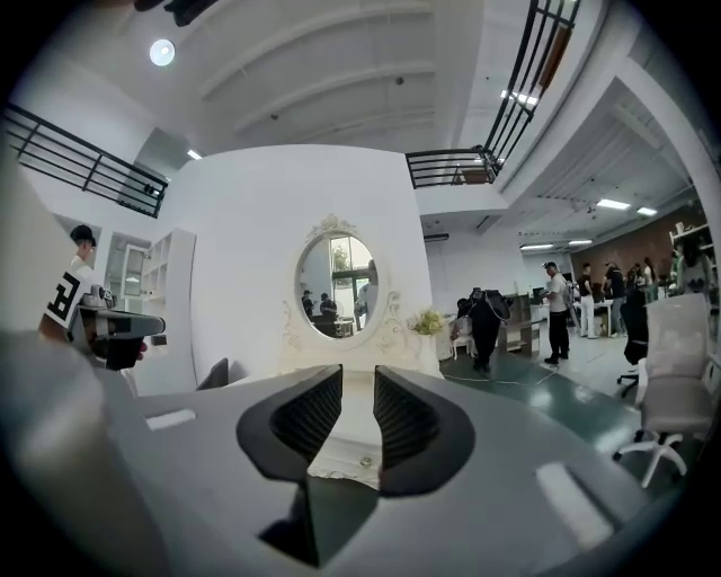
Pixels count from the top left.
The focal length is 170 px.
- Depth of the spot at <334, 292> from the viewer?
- 3.0 ft
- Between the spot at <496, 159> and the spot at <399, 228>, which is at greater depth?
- the spot at <496, 159>
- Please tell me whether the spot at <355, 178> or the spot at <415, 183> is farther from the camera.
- the spot at <415, 183>
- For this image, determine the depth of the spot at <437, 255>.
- 10.7 ft
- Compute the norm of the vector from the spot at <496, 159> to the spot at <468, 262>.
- 6.6 ft
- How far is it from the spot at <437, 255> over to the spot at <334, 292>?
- 9.8 ft
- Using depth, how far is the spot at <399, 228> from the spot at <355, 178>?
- 1.4 ft
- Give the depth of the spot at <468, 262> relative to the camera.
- 10.2 ft
